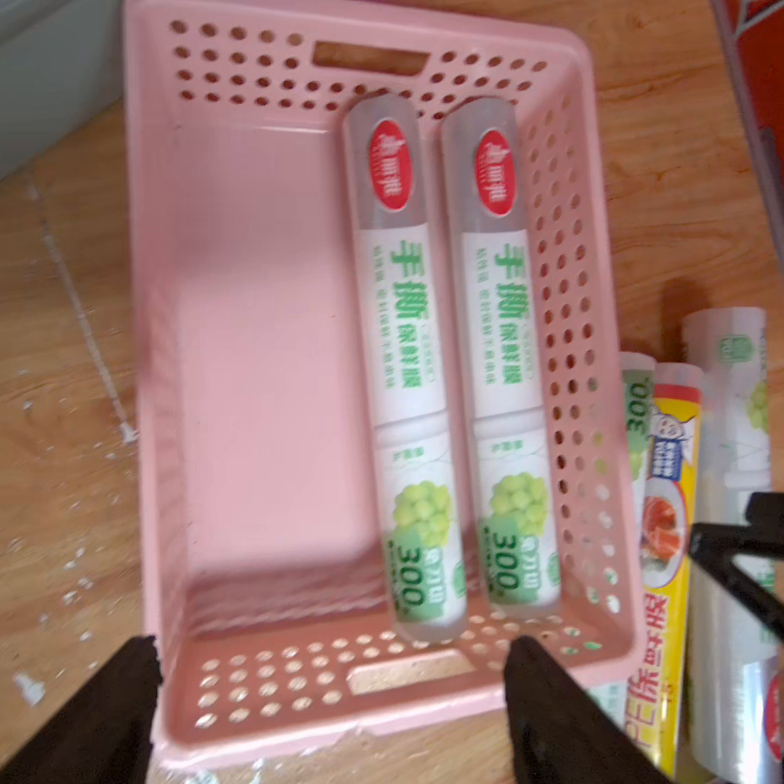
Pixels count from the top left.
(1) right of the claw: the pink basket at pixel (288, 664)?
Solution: No.
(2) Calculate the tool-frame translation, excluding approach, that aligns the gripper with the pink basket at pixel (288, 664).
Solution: 2.0 centimeters to the left, then 15.0 centimeters down.
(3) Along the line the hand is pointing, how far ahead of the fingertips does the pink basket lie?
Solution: 10.2 centimeters.
